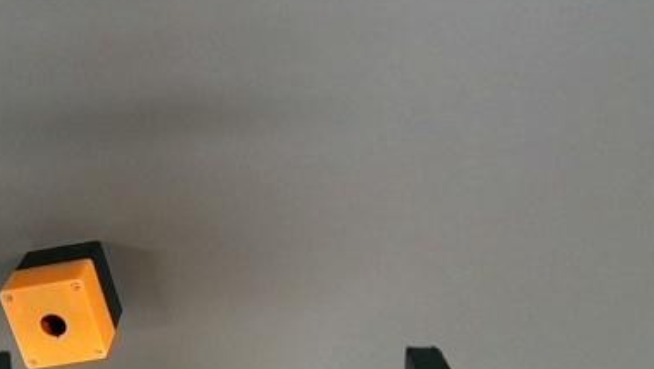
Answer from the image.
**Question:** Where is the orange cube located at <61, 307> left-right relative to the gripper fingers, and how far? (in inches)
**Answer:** Left 5.6 inches.

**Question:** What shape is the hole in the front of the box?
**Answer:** Roughly round.

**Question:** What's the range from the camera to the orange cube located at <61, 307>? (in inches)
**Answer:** Approx. 21.2 inches.

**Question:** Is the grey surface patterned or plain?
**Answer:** The grey surface is plain, with no bold pattern on it.

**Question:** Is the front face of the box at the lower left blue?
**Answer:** No, it's orange.

